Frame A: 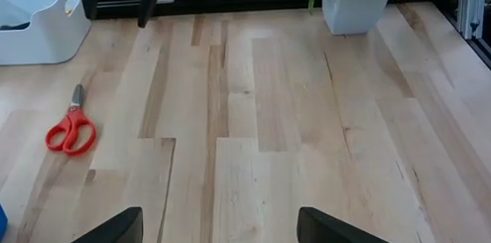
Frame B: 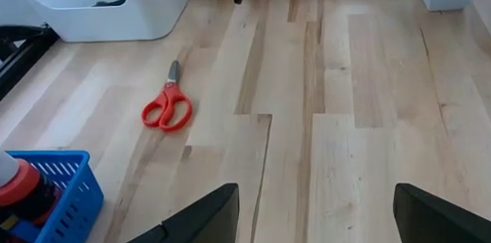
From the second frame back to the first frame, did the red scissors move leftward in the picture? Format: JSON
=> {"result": "yes"}
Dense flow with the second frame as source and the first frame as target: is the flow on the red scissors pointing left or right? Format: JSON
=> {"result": "left"}
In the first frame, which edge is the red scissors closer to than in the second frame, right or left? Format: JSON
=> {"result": "left"}
